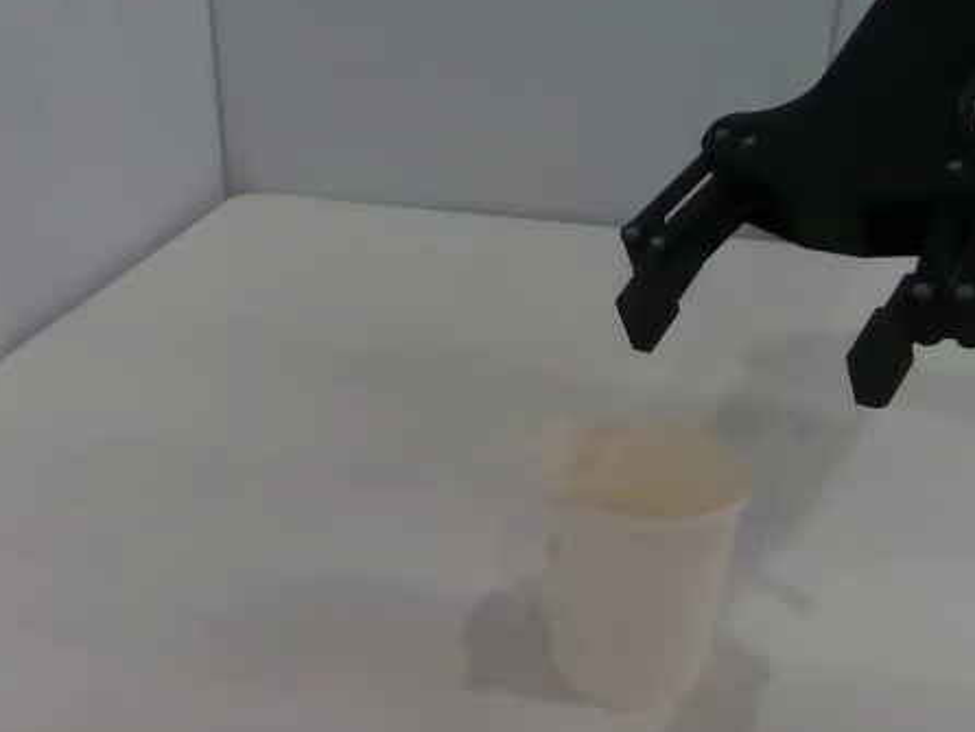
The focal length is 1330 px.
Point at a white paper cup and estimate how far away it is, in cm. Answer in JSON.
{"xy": [639, 575], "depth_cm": 42.4}
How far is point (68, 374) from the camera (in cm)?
68.2
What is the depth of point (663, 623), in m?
0.436
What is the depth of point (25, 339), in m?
0.715
